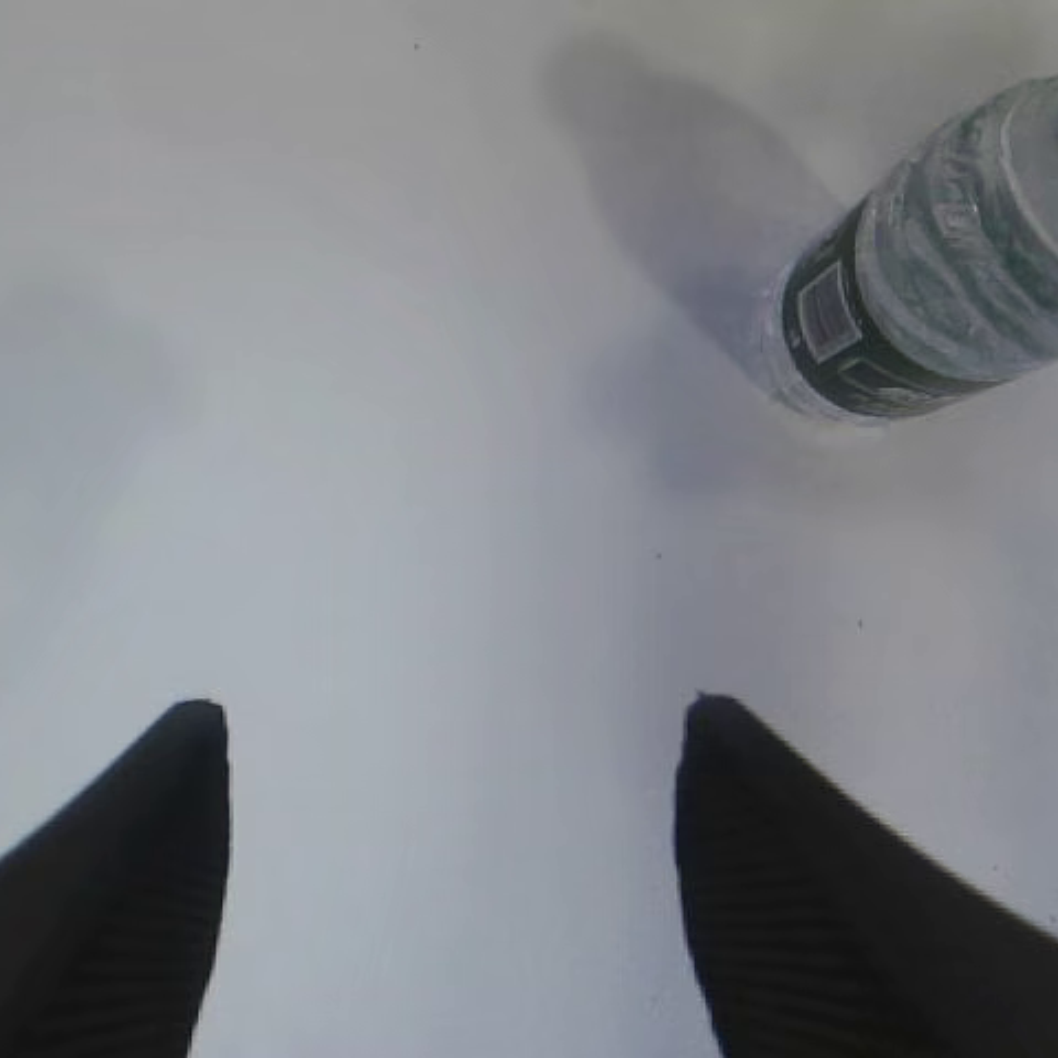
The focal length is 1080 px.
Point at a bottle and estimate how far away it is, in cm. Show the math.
Pixel: (984, 263)
Edges: (922, 145), (1018, 372)
Apparent span = √((1018 - 922)² + (372 - 145)²) = 246 px
Real span ≈ 5.5 cm
Distance = focal length · real span / apparent span = 1080 · 5.5 / 246 = 24.1 cm
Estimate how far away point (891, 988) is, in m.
0.069
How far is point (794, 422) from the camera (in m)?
0.339
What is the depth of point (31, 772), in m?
0.322
